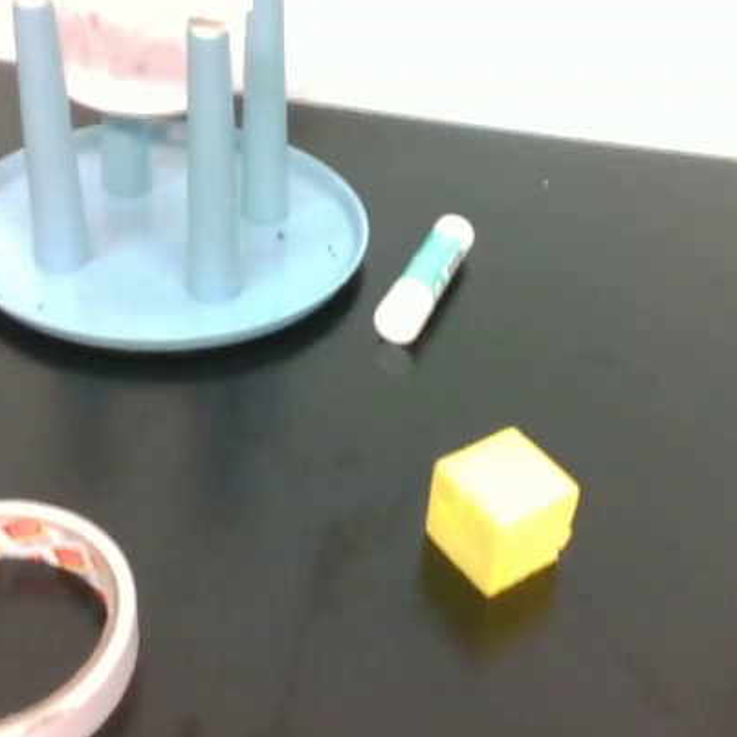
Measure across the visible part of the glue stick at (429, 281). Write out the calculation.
Physical size ≈ 2.0 cm
Edges: (407, 268), (445, 291)
Size in pixels = √((445 − 407)² + (291 − 268)²) = 44 px
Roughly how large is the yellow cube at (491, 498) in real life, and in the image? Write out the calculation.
Physical size ≈ 5.4 cm
Edges: (450, 455), (552, 562)
Size in pixels = √((552 − 450)² + (562 − 455)²) = 148 px
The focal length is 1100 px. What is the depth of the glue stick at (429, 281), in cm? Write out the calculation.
Depth = focal length × physical size ÷ size in pixels = 1100 × 2.0 ÷ 44 = 50.0 cm
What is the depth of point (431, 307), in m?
0.495
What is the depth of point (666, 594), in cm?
38.7
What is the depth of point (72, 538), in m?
0.360
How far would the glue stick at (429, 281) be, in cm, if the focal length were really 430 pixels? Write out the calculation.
Depth = focal length × physical size ÷ size in pixels = 430 × 2.0 ÷ 44 = 19.5 cm
